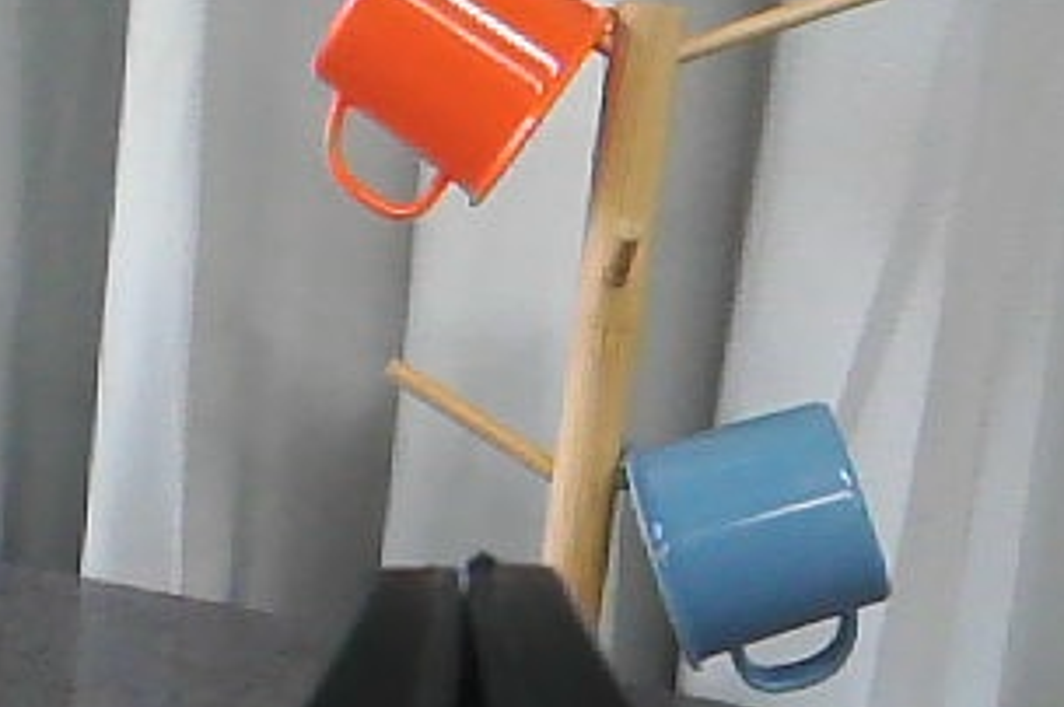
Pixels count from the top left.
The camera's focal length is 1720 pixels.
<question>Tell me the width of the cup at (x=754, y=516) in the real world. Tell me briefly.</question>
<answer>The width of the cup at (x=754, y=516) is 2.7 in.</answer>
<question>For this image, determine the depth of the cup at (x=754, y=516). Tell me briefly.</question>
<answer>From the viewpoint of this photo, the cup at (x=754, y=516) is 20.9 in away.</answer>
